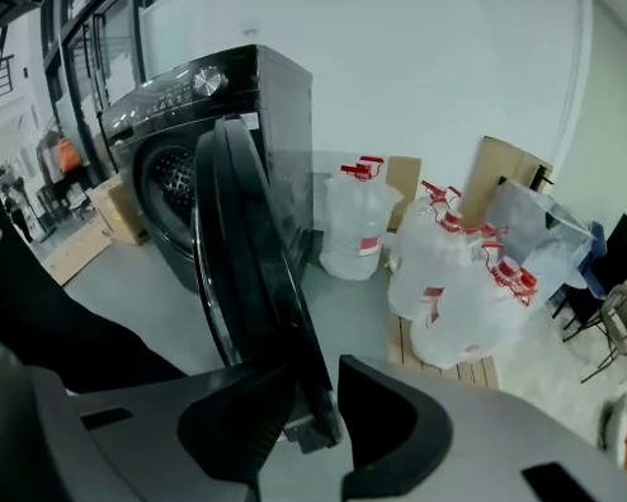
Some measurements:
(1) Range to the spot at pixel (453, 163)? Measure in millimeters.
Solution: About 900 mm
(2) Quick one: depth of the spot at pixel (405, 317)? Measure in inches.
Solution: About 30.3 in
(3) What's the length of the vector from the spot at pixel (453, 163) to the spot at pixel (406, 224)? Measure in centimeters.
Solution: About 55.2 cm
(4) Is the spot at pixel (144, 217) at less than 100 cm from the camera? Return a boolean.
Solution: True
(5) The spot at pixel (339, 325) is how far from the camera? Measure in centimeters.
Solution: About 72.6 cm
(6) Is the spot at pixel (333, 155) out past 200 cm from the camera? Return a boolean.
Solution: False
